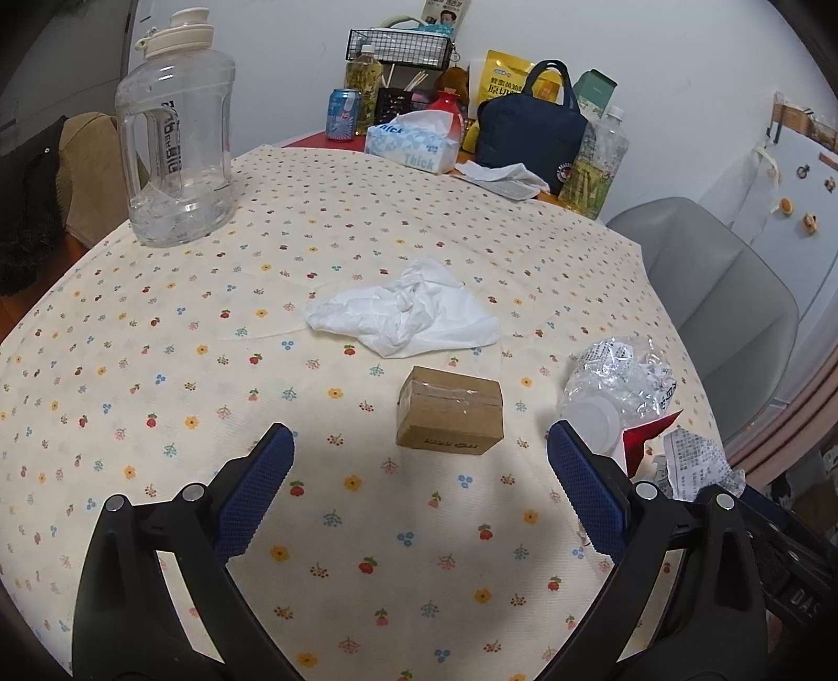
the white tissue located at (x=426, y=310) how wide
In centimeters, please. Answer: 4.9 centimeters
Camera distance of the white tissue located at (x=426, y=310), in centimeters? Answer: 19.7 centimeters
